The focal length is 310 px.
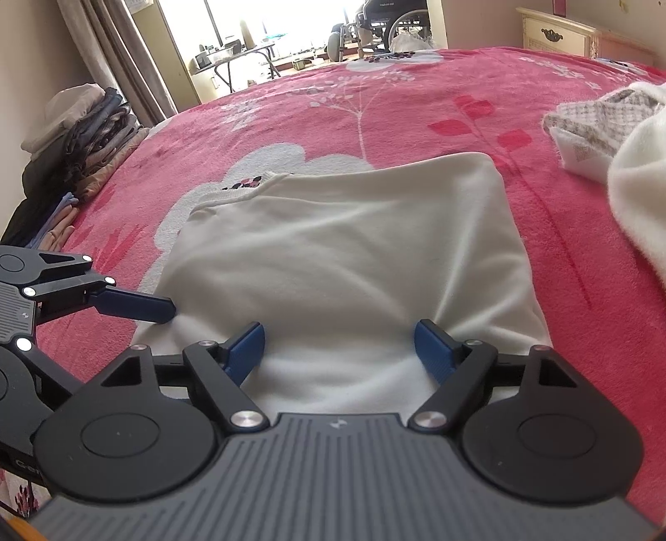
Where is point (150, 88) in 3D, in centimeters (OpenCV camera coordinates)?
(-105.4, -97.1, 131.1)

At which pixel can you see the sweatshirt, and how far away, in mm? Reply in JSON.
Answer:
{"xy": [345, 249], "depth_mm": 182}

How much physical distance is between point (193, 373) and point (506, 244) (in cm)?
15.4

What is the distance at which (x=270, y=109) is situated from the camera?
0.46m

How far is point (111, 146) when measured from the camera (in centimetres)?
50.5

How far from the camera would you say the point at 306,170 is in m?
0.31

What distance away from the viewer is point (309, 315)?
0.520 ft

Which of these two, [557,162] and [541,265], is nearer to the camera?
[541,265]

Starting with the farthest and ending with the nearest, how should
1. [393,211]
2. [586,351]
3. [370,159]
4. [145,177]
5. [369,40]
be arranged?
[369,40], [145,177], [370,159], [393,211], [586,351]

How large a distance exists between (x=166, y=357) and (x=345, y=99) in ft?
1.45

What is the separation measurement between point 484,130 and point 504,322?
0.26 meters

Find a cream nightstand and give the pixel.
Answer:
(558, 33)

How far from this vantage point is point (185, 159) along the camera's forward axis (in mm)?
433

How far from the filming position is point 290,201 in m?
0.22

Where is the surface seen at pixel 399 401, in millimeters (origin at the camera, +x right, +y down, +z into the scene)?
(24, 55, 113)

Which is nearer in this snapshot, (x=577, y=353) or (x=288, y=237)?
(x=577, y=353)

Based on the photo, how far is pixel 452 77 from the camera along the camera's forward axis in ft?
1.38

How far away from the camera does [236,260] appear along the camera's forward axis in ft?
0.61

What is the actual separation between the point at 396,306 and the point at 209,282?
11.2 centimetres
